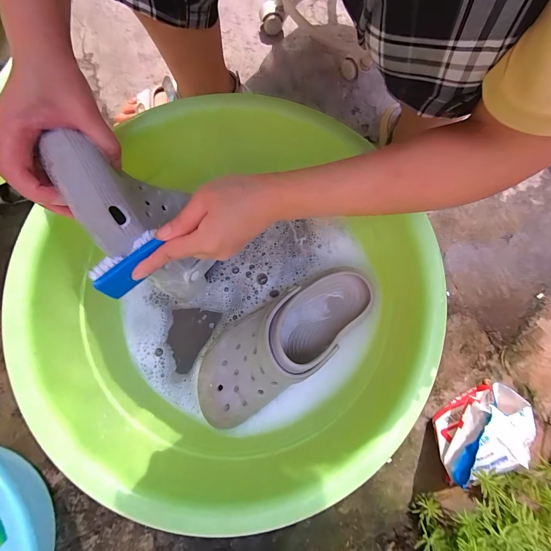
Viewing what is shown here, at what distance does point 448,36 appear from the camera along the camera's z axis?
132 millimetres

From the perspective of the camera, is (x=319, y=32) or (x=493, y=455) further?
(x=319, y=32)

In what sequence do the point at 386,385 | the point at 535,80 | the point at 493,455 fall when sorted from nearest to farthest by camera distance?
the point at 535,80 < the point at 386,385 < the point at 493,455

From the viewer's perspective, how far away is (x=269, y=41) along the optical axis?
519 millimetres

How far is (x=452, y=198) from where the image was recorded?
20.5 cm

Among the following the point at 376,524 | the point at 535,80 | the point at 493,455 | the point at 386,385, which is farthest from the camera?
the point at 376,524

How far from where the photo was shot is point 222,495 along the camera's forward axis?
0.948ft

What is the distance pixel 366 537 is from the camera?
0.419 metres

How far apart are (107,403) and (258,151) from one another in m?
0.352

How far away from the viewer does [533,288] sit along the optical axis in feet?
1.557

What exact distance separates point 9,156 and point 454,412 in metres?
0.606

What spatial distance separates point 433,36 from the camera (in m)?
0.135

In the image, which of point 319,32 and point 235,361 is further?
point 319,32

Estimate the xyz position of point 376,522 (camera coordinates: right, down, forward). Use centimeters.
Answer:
(15.5, 37.1, 42.4)

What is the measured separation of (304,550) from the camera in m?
0.422

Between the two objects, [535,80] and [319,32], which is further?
[319,32]

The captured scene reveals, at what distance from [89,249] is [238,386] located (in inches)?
10.20

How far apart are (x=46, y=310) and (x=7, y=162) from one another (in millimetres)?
166

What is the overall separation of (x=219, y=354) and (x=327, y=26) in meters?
0.654

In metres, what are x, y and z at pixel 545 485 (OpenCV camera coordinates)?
(0.329, 0.254, 0.329)

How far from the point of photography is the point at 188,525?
0.268 m

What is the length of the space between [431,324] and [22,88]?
42.5 centimetres

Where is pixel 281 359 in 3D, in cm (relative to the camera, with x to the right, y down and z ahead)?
(0.8, 9.2, 30.9)
